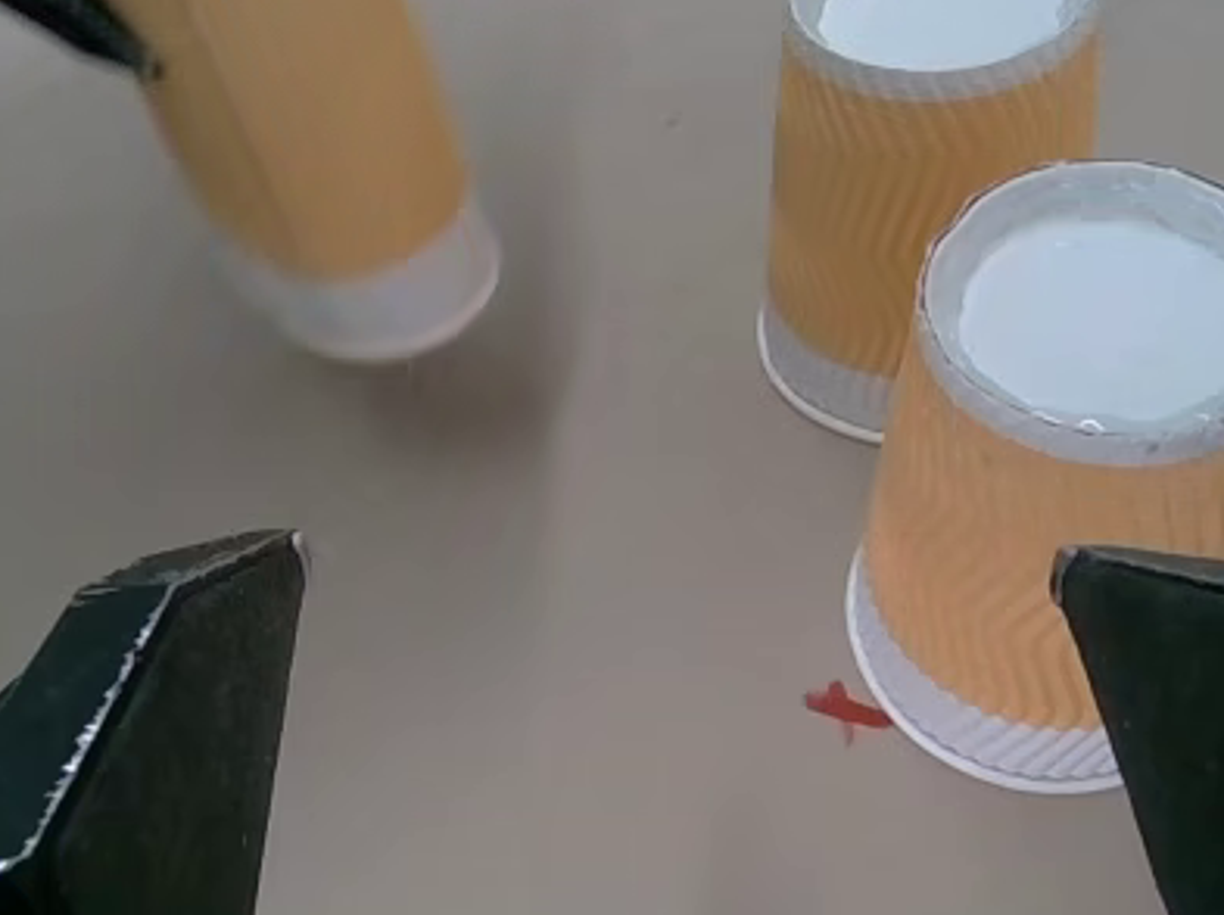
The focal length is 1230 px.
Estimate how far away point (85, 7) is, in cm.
22.0
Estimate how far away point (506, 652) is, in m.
0.25
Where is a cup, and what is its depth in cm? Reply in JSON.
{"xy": [1122, 319], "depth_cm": 17.0}
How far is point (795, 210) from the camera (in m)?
0.24
